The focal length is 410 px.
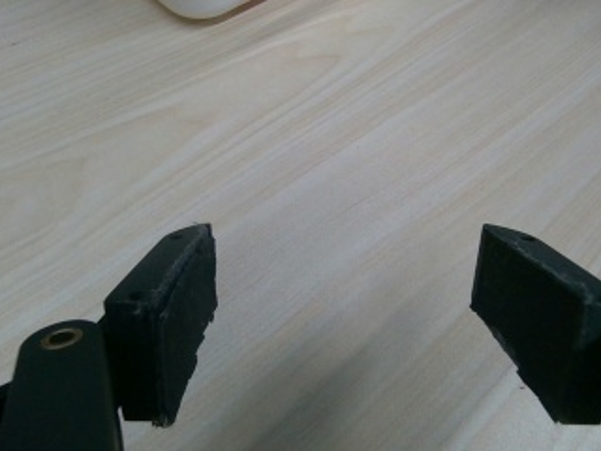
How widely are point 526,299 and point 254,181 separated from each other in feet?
0.38

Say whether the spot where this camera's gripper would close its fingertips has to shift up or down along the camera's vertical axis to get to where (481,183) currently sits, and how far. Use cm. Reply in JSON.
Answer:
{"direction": "up", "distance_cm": 2.5}

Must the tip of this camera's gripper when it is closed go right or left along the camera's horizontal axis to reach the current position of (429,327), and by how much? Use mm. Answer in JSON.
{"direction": "right", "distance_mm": 33}

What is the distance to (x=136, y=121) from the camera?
0.19 metres

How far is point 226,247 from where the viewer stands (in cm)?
15.6

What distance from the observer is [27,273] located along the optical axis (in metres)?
0.15

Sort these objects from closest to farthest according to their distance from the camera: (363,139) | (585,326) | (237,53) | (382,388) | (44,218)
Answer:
(585,326) → (382,388) → (44,218) → (363,139) → (237,53)

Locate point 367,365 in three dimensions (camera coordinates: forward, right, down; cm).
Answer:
(13.5, 2.2, 4.7)

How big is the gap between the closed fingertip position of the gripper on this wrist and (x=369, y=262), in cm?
4.5

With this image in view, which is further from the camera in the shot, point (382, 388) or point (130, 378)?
point (382, 388)

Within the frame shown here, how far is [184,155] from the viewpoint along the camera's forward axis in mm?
177

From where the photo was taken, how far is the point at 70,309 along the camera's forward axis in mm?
141

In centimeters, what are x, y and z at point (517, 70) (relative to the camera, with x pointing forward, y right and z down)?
(21.4, 11.6, -8.3)

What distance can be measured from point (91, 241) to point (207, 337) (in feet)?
0.20

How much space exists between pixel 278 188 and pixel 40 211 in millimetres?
94

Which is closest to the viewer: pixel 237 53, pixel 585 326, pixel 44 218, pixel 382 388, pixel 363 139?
pixel 585 326

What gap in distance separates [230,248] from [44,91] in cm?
12.5

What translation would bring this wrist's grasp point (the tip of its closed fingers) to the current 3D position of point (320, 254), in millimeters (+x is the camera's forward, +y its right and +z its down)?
(43, -5, 5)

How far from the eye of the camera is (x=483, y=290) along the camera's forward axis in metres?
0.10

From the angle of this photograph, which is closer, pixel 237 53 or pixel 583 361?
pixel 583 361

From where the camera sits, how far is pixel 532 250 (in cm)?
8.3

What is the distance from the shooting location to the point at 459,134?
0.620 feet

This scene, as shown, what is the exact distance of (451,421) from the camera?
0.418ft

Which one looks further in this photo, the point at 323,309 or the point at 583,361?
the point at 323,309

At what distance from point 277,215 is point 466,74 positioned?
5.16 inches

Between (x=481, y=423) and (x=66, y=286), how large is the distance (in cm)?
14.8

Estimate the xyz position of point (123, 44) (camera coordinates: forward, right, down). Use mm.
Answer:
(212, -92, -94)
